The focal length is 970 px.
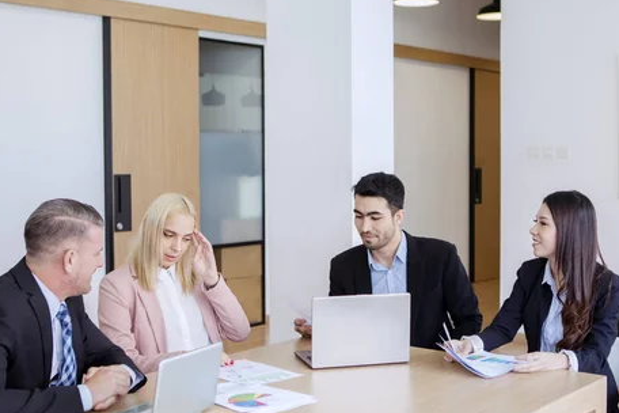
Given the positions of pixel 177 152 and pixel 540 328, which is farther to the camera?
pixel 177 152

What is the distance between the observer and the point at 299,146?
4797 millimetres

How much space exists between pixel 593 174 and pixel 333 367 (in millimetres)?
4430

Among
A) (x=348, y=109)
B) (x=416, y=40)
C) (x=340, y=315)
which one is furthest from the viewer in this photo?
(x=416, y=40)

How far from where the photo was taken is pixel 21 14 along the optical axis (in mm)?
6541

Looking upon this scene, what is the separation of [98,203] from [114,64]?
3.32 ft

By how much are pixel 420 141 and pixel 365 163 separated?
232 inches

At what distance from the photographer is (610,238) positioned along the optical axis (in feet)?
23.2

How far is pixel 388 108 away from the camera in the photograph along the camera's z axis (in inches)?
188

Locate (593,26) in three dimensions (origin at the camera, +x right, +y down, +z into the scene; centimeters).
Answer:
(206, -130, 707)

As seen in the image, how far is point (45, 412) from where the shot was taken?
2.50 m

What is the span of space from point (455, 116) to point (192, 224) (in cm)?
765

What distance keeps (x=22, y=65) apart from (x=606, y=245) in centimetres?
431

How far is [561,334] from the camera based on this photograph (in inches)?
140

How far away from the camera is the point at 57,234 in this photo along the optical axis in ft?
9.15

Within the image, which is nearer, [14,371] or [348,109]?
[14,371]

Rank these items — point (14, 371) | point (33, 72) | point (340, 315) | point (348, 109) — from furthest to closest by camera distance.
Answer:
point (33, 72), point (348, 109), point (340, 315), point (14, 371)

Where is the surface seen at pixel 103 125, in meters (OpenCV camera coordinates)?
(-1.50, -0.59, 7.10)

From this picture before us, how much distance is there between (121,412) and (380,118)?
2.46 meters

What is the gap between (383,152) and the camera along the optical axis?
477cm

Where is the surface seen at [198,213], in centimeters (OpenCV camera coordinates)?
(-90, 6, 788)

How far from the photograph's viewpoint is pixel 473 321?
3964 millimetres

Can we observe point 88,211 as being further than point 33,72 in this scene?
No
